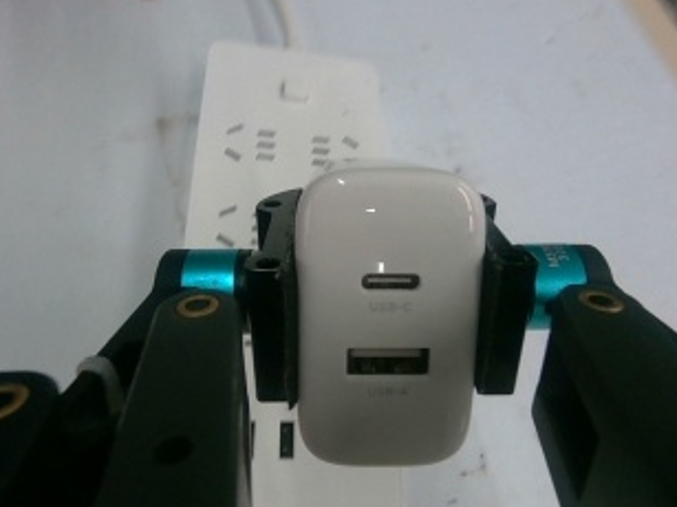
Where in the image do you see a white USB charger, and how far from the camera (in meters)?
(387, 322), 0.089 meters

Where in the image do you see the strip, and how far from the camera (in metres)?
(285, 124), 0.223 metres

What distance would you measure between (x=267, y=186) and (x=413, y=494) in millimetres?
144

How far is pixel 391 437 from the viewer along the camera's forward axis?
0.311 feet

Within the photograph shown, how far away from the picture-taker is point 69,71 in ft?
0.802

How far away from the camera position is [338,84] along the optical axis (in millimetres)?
239

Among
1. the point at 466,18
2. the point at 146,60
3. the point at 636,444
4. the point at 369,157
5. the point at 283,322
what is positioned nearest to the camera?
the point at 636,444

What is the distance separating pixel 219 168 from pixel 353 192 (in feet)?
0.443

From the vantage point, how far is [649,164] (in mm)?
308

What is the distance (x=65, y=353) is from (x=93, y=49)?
6.42 inches

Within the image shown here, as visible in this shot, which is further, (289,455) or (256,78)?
(256,78)

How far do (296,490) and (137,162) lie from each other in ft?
0.546

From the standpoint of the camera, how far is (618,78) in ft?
1.107

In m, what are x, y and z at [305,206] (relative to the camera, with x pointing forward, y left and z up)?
(0.087, 0.006, 0.009)

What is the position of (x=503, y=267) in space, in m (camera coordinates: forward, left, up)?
(0.084, -0.029, -0.003)

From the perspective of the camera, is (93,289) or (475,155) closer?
(93,289)

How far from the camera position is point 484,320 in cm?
9.1

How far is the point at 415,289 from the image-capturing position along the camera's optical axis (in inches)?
3.47

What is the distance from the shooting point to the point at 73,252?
20.8 cm
